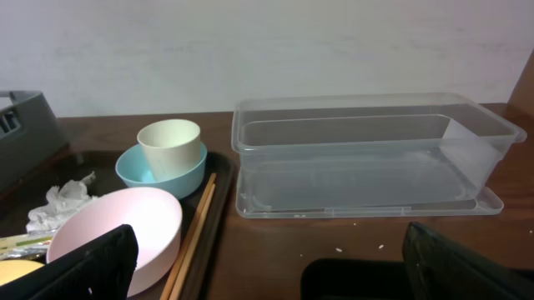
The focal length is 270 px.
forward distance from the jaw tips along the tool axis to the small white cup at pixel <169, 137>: 27 cm
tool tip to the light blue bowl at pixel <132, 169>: 32 cm
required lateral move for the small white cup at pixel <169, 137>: Left
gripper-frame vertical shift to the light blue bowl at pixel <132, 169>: Down: 11 cm
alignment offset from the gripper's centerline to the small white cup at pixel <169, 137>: Left: 13 cm, down: 7 cm
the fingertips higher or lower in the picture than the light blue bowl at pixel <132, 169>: Lower
